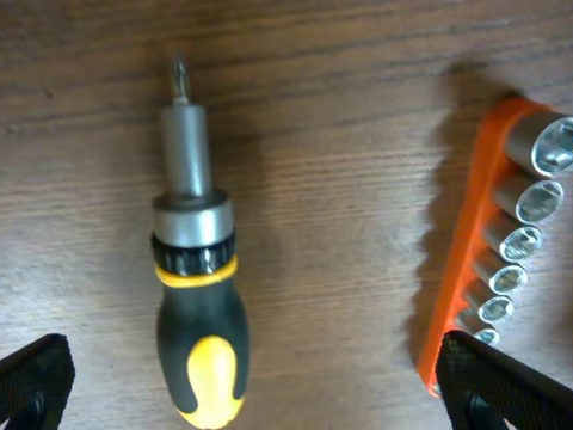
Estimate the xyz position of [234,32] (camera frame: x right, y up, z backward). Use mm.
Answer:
(-14, 49, -103)

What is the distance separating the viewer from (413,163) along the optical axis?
0.128 m

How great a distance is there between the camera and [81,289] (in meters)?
0.132

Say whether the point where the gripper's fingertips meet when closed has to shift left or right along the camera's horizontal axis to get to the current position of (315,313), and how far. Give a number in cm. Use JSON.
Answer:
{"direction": "right", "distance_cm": 1.9}

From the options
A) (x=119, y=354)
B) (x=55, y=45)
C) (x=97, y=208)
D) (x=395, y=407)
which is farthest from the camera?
(x=395, y=407)

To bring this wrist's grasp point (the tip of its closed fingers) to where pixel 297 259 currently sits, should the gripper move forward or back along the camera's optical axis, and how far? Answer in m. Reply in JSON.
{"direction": "forward", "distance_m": 0.044}

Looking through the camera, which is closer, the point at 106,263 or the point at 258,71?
the point at 258,71

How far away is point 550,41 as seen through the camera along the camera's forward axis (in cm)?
11.7

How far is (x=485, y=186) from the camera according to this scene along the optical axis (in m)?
0.123

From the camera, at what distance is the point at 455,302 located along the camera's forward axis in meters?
0.143

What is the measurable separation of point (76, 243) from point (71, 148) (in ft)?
0.106

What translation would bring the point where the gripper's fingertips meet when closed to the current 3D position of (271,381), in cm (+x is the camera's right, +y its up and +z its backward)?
(0.2, -3.7, -7.1)

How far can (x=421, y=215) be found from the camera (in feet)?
0.450

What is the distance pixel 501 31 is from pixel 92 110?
0.119 m

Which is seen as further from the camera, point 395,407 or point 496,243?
point 395,407

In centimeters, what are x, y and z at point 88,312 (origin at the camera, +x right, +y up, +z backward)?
(-7.2, -3.6, -13.6)

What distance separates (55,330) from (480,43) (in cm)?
17.1

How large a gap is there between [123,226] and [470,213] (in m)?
0.114

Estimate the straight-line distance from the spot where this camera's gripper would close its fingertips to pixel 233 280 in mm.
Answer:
26

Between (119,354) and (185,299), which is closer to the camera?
(185,299)

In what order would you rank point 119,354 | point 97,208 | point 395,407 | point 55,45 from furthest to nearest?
point 395,407 → point 119,354 → point 97,208 → point 55,45

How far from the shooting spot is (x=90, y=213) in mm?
120

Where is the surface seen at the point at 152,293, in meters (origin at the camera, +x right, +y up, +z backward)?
(-0.049, -0.028, -0.137)

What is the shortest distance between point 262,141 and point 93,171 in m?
0.052

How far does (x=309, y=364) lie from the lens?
164 mm

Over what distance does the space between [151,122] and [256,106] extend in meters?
0.031

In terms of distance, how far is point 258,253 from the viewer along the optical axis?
0.443ft
